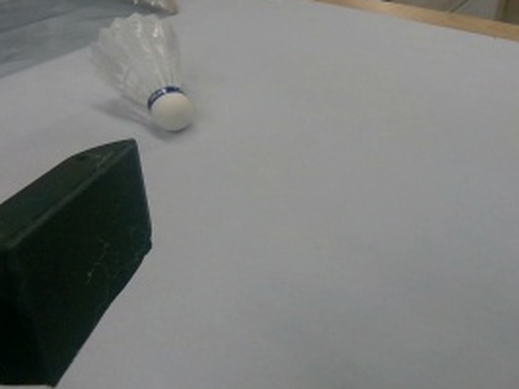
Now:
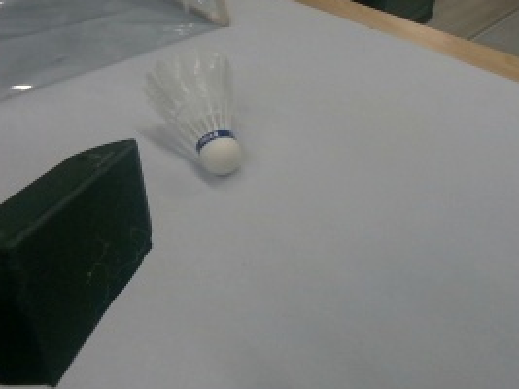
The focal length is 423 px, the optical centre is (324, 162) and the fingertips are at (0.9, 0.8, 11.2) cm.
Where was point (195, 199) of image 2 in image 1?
[150, 155]
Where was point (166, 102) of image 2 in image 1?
[112, 67]
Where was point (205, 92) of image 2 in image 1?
[149, 53]
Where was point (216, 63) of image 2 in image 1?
[160, 29]
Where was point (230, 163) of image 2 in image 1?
[182, 119]
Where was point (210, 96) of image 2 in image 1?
[156, 56]
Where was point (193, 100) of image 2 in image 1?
[139, 61]
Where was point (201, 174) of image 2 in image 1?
[154, 133]
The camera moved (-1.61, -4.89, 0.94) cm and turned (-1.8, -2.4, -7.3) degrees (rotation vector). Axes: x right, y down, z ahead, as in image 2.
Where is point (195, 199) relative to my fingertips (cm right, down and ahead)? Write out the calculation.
Same point in image 1: (150, 155)
Lens distortion: small
Without the rotation = (150, 155) rotated by (1.8, 2.4, 7.3) degrees = (173, 121)
Parallax in y = 121 - 199 = -78 px
Pixels from centre = 121 - 162 = -41 px
Depth = (focal length * move down - pixels from centre * move ahead) / parallax = (423 * (-4.89) - (-41) * 0.94) / (-78) = (-2068.47 - (-38.54)) / (-78) = -2029.93 / (-78) = 26.0 cm
Right of the camera = (x - centre x) * depth / focal length = (195 - 324) * 26.0 / 423 = -7.9 cm
Down from the camera = (y - centre y) * depth / focal length = (199 - 162) * 26.0 / 423 = 2.3 cm
Offset = (right, down, depth) - fingertips = (-7.9, 2.3, 26.0) - (0.9, 0.8, 11.2) = (-8.8, 1.5, 14.8) cm
Would closing now pinch that exact spot? no
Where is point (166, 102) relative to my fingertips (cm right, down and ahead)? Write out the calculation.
Same point in image 1: (112, 67)
Lens distortion: small
Without the rotation = (112, 67) rotated by (1.8, 2.4, 7.3) degrees = (146, 30)
Parallax in y = 30 - 102 = -72 px
Pixels from centre = 30 - 162 = -132 px
Depth = (focal length * move down - pixels from centre * move ahead) / parallax = (423 * (-4.89) - (-132) * 0.94) / (-72) = (-2068.47 - (-124.08)) / (-72) = -1944.39 / (-72) = 27.0 cm
Right of the camera = (x - centre x) * depth / focal length = (166 - 324) * 27.0 / 423 = -10.1 cm
Down from the camera = (y - centre y) * depth / focal length = (102 - 162) * 27.0 / 423 = -3.8 cm
Offset = (right, down, depth) - fingertips = (-10.1, -3.8, 27.0) - (0.9, 0.8, 11.2) = (-11.0, -4.6, 15.8) cm
Would closing now pinch that exact spot? no
